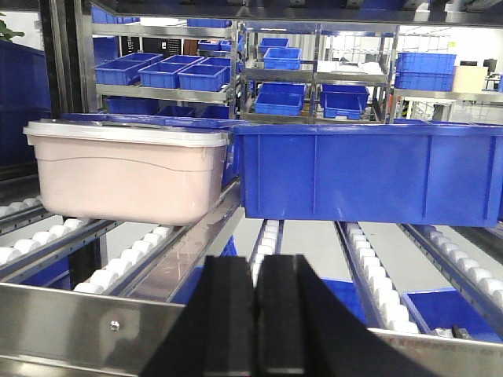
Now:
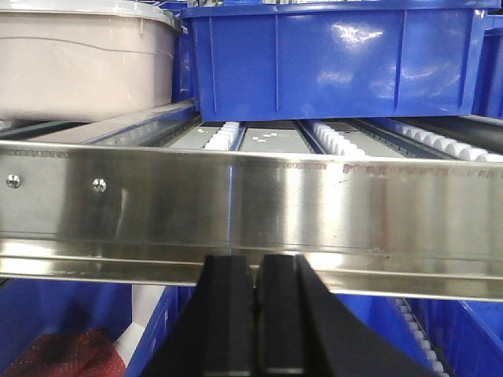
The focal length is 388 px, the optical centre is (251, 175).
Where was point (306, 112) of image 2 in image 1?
[340, 215]
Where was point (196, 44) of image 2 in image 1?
[245, 154]
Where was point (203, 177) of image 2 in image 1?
hidden
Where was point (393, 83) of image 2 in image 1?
[421, 195]
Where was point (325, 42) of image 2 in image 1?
[359, 158]
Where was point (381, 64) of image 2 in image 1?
[410, 178]
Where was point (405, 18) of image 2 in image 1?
[432, 142]
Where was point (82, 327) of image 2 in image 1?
out of view
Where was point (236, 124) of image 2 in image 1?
[277, 224]
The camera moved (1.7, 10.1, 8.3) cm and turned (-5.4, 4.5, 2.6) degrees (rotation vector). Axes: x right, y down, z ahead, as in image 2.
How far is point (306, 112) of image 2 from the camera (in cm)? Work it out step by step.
In image 1: (340, 215)
Lens distortion: small
With the camera's turn undone = (340, 215) rotated by (5.4, -4.5, -2.6) degrees = (309, 175)
Shift in y = 175 - 112 = 63 px
Pixels from centre = 175 - 175 = 0 px
Depth = (focal length * move down - pixels from centre * move ahead) / shift = (388 * 10.1 - 0 * 8.3) / 63 = (3918.8 - 0) / 63 = 3918.8 / 63 = 62.2 cm
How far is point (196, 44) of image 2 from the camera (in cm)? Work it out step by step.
In image 1: (245, 154)
Lens distortion: small
With the camera's turn undone = (245, 154) rotated by (5.4, -4.5, -2.6) degrees = (212, 118)
Shift in y = 118 - 44 = 74 px
Pixels from centre = 118 - 175 = -57 px
Depth = (focal length * move down - pixels from centre * move ahead) / shift = (388 * 10.1 - (-57) * 8.3) / 74 = (3918.8 - (-473.1)) / 74 = 4391.9 / 74 = 59.3 cm
